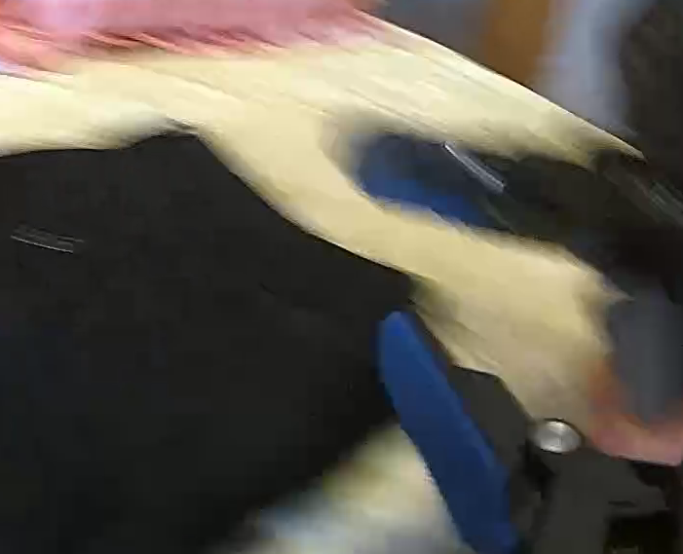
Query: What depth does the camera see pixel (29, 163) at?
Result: Maybe 31.0 cm.
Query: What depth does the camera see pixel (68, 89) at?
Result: Maybe 41.2 cm.
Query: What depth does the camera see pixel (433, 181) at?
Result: Maybe 16.6 cm.
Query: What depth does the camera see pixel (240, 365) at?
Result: Maybe 24.7 cm.
